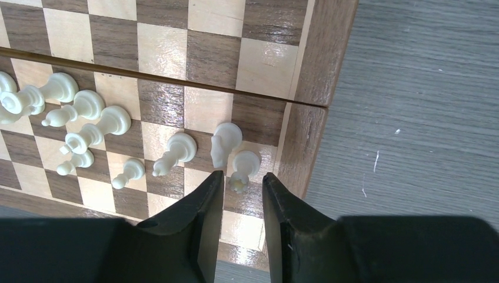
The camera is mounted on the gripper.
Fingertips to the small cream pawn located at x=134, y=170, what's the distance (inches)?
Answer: Around 3.2 inches, I'd say.
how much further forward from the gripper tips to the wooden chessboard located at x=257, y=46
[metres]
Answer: 0.045 metres ahead.
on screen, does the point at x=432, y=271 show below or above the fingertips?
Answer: In the image, the point at x=432, y=271 is below the fingertips.
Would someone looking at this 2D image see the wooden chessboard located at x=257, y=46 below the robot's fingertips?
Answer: No.
